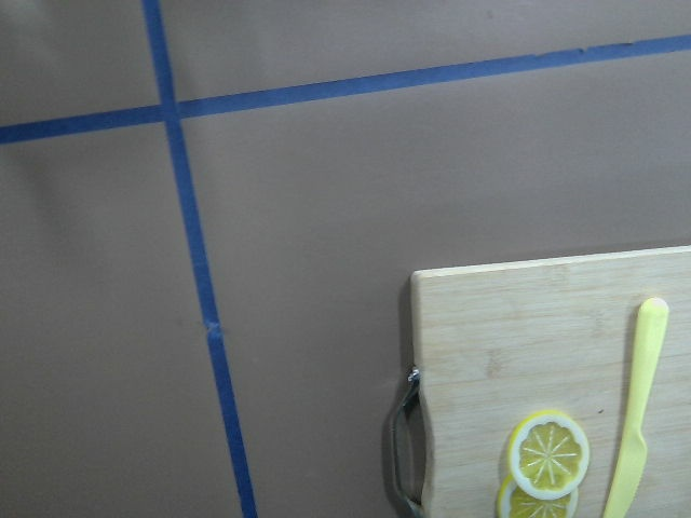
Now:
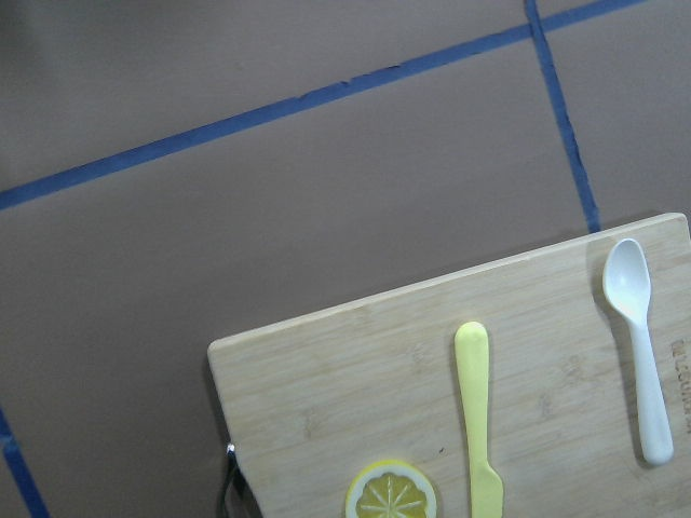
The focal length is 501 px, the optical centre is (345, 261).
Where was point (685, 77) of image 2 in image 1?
out of view
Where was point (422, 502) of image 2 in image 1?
[577, 455]
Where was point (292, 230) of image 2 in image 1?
[505, 181]
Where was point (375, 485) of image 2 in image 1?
[538, 431]
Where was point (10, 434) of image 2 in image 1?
[217, 321]
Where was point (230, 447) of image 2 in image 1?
[415, 371]
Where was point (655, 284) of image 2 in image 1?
out of view
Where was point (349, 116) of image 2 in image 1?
[579, 83]
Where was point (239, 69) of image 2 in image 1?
[491, 18]
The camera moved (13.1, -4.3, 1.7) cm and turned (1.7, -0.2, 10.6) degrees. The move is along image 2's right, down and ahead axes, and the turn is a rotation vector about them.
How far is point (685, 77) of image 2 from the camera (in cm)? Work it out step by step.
In image 1: out of view, so can't triangulate
Depth ≈ 35.2 cm
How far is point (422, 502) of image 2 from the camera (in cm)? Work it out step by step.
In image 1: (577, 455)
Lens distortion: small
With the camera's turn undone = (577, 455) rotated by (-1.7, 0.2, -10.6) degrees = (615, 426)
Disparity in x = 615 − 422 = 193 px
Pixels from centre = 615 − 345 = 270 px
Depth = (focal length × move right − pixels from centre × move ahead) / disparity = (501 × 13.1 − 270 × 1.7) / 193 = (6563.1 − 459) / 193 = 6104.1 / 193 = 31.6 cm
